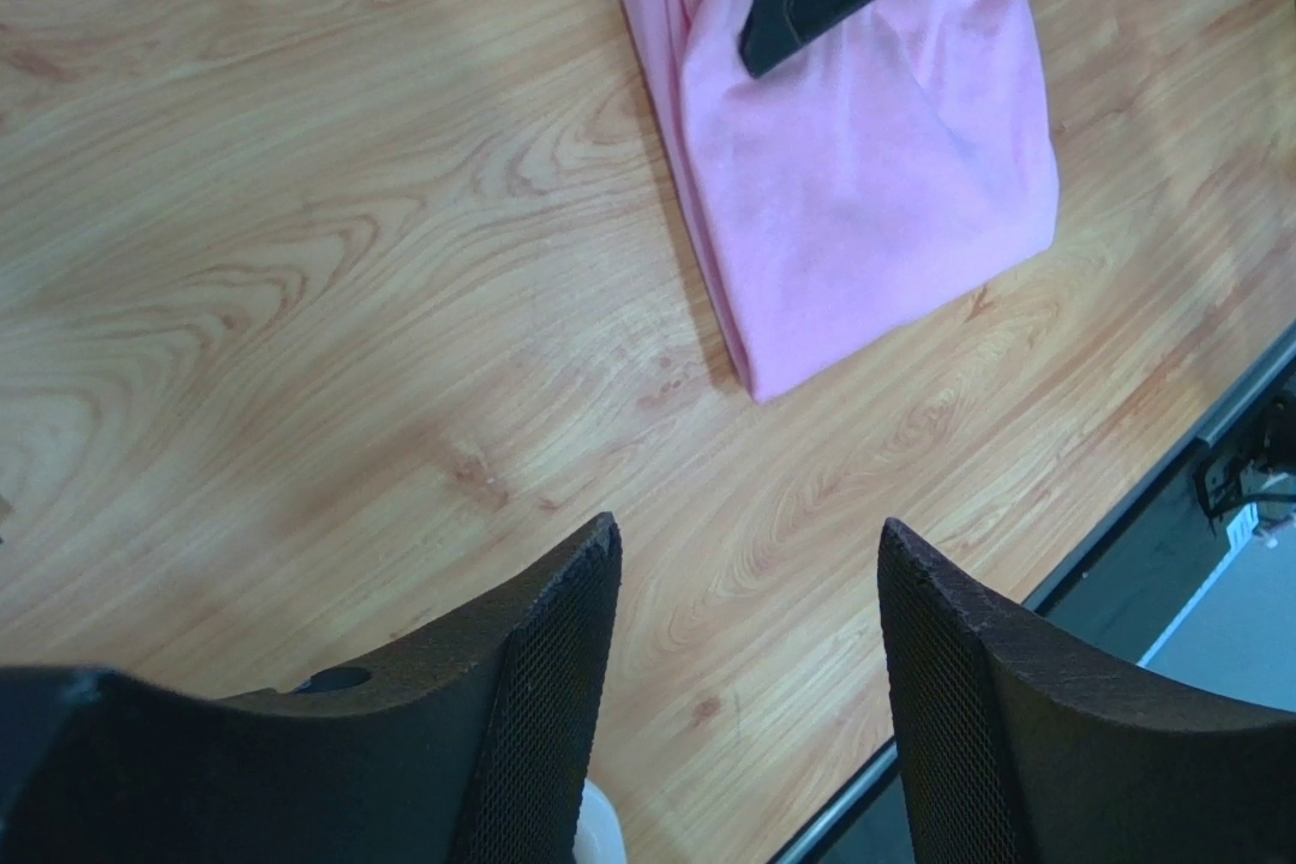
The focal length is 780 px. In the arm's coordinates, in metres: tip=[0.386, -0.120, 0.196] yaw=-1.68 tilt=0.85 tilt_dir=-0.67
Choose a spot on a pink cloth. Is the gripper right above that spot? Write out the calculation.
Pink cloth: at (864, 169)
Where the gripper would land: (504, 409)
Error right in the picture: about 0.155 m
Error up in the picture: about 0.099 m
Picture right, in the arm's axes = (cos(yaw), sin(yaw)) = (cos(-1.68), sin(-1.68)) = (-0.109, -0.994)
Picture up, in the arm's axes = (-sin(yaw), cos(yaw)) = (0.994, -0.109)
Move = error right * picture right + error up * picture up = 0.155 * (-0.109, -0.994) + 0.099 * (0.994, -0.109) = (0.082, -0.165) m
New position = tip + move = (0.386, -0.120) + (0.082, -0.165) = (0.468, -0.285) m
Length of the move = sqrt(0.082^2 + (-0.165)^2) = 0.184 m
Lined up (within 0.02 m)? 0.184 >= 0.02, so no
